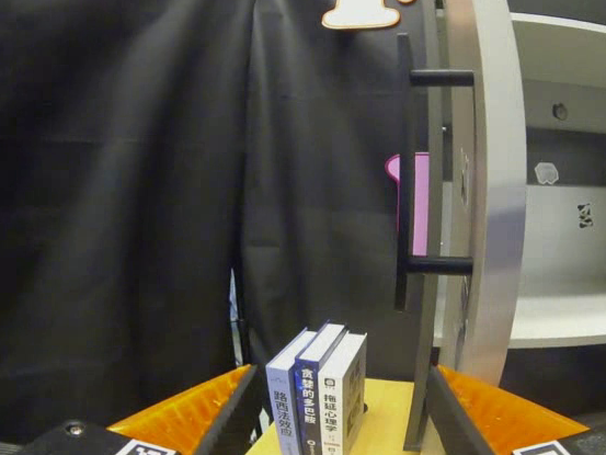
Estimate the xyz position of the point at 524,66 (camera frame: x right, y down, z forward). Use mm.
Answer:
(351, -301, 429)

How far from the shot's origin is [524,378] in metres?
0.480

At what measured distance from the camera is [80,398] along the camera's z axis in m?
0.397

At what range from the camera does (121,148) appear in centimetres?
48.4

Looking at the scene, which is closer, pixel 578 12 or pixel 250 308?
pixel 578 12

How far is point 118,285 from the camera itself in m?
0.487

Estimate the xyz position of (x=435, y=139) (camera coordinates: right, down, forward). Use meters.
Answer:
(0.135, -0.103, 0.333)

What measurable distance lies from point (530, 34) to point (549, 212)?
359 mm

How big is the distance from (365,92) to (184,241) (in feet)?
1.656

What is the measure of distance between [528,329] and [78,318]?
59.9 centimetres

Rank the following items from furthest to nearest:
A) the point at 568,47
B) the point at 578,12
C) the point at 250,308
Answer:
the point at 250,308
the point at 578,12
the point at 568,47

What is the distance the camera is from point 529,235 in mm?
534

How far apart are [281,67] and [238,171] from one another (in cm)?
29.7

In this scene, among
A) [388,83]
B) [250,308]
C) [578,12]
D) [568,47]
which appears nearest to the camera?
[568,47]

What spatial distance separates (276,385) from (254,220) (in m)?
0.398

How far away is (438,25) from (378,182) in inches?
16.77

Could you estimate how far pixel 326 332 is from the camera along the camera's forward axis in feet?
1.872

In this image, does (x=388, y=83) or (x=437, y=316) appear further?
(x=388, y=83)

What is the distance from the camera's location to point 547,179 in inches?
20.11

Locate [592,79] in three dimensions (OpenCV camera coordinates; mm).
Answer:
(493, -296, 399)

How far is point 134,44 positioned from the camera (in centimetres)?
46.7

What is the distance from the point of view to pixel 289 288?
78.9 cm

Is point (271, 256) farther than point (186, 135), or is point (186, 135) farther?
point (271, 256)
